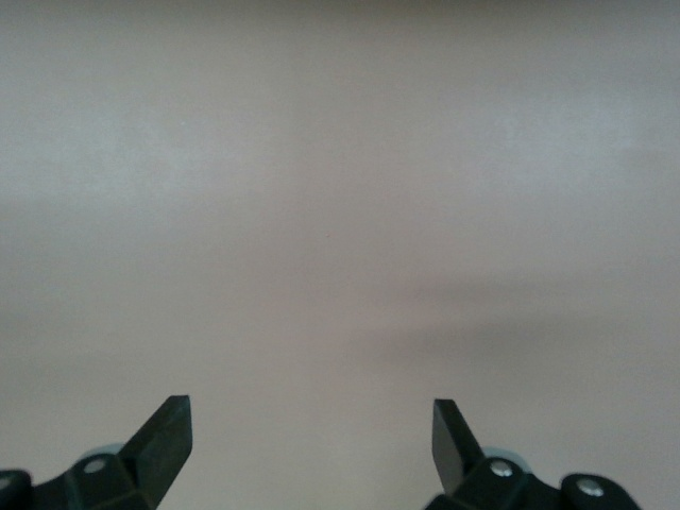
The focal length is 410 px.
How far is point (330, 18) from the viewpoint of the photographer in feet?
1.765

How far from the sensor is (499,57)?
55.9 centimetres

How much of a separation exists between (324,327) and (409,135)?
296 millimetres

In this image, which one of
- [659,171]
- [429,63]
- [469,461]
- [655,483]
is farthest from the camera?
[655,483]

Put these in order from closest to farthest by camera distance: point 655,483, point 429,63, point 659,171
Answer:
point 429,63
point 659,171
point 655,483

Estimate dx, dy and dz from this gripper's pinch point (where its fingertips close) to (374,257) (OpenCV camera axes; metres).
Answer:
(0.056, -0.058, 0.422)

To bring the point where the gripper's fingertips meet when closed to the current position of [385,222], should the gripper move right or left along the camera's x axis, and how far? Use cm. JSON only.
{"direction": "right", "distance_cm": 7.0}

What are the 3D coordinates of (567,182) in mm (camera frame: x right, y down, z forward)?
(325, -108, 590)

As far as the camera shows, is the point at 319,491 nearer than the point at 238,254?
No

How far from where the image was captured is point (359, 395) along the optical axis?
61.1 centimetres

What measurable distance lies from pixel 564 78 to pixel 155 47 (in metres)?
0.555

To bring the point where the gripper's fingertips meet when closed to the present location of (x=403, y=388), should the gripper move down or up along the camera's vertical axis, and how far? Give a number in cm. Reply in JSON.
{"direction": "down", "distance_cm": 13.7}

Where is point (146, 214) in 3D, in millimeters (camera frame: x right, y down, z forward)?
(-267, -58, 556)

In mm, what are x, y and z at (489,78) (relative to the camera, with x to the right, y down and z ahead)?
(202, -246, 562)

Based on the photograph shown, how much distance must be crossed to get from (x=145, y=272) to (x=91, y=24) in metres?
0.325

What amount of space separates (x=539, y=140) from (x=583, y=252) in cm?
17.9

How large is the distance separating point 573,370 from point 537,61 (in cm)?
45.9

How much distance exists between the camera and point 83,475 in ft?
0.333

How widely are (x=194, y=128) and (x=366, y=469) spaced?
1.822 ft

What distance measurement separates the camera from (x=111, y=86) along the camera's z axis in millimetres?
531

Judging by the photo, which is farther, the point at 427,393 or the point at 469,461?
the point at 427,393

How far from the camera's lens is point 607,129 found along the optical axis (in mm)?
583

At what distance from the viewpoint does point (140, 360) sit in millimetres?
582

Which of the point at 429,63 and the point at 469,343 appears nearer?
the point at 429,63

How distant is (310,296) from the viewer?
1.925 feet

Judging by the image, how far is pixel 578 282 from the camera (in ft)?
2.005

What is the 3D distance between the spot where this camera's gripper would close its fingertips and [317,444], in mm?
506
